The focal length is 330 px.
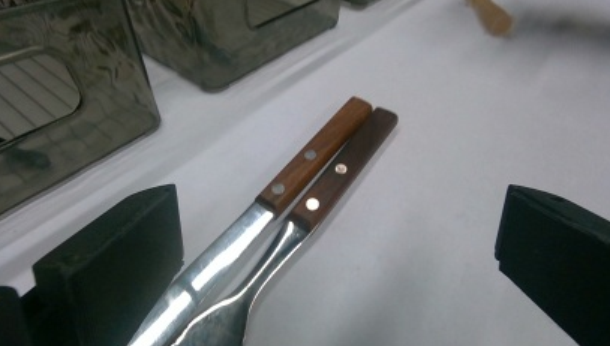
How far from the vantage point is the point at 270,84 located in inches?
8.79

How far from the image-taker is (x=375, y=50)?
0.878ft

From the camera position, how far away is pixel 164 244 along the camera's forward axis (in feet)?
0.253

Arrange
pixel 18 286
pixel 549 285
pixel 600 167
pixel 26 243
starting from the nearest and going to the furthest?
pixel 549 285, pixel 18 286, pixel 26 243, pixel 600 167

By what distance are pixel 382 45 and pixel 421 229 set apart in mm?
182

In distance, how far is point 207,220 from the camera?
5.83 inches

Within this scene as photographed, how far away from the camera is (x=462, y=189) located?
171 millimetres

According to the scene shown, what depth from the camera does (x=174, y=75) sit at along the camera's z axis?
0.221 m

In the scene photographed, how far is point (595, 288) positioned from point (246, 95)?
193 millimetres

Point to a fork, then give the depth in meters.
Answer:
[343,174], 0.161 meters

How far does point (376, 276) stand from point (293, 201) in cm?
5.0

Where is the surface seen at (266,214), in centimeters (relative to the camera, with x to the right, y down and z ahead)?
(-1.7, 1.9, 14.6)

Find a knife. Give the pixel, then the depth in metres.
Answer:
(313, 153), 0.167 metres

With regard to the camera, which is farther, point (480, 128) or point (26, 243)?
point (480, 128)

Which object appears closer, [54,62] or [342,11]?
[54,62]

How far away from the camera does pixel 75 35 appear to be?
12.8 centimetres

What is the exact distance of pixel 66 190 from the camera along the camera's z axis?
6.05 inches

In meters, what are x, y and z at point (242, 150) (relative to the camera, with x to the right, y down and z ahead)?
(-0.035, -0.012, 0.179)
